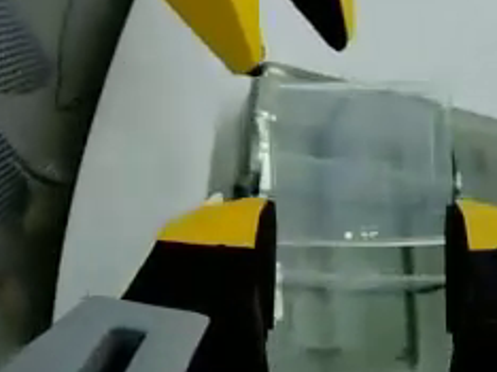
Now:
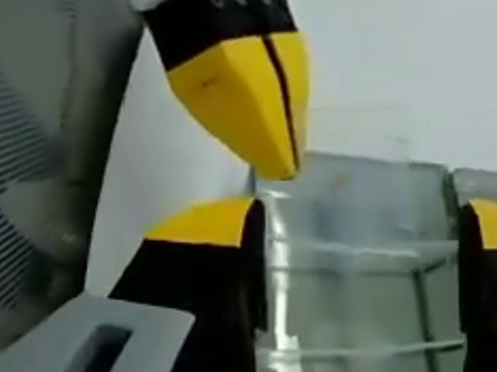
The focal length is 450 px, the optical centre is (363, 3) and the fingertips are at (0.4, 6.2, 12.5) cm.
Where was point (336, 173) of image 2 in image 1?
[334, 97]
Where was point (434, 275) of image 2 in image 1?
[419, 213]
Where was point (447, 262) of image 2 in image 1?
[432, 203]
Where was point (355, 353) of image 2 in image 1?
[336, 281]
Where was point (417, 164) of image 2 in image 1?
[413, 98]
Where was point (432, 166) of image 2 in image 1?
[427, 102]
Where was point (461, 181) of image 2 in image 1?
[453, 123]
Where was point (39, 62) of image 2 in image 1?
out of view
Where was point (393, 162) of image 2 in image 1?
[392, 92]
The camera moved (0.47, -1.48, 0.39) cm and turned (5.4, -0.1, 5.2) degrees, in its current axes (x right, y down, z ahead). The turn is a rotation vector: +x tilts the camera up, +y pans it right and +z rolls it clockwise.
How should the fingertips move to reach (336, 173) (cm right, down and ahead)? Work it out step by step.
Match in image 1: (334, 97)
Lens distortion: too large to triangulate
Depth by eye ≈ 23.4 cm
Right of the camera ≈ -1.4 cm
Down from the camera ≈ 9.3 cm
Offset = (right, down, depth) − fingertips = (-1.4, 9.3, 23.4) − (0.4, 6.2, 12.5) = (-1.8, 3.1, 10.9) cm
Would the fingertips close on that exact spot? no
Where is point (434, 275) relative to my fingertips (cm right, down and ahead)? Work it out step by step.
Match in image 1: (419, 213)
Lens distortion: too large to triangulate
Depth by eye ≈ 22.6 cm
Right of the camera ≈ 4.2 cm
Down from the camera ≈ 15.9 cm
Offset = (right, down, depth) − fingertips = (4.2, 15.9, 22.6) − (0.4, 6.2, 12.5) = (3.8, 9.7, 10.1) cm
Would the fingertips close on that exact spot? no
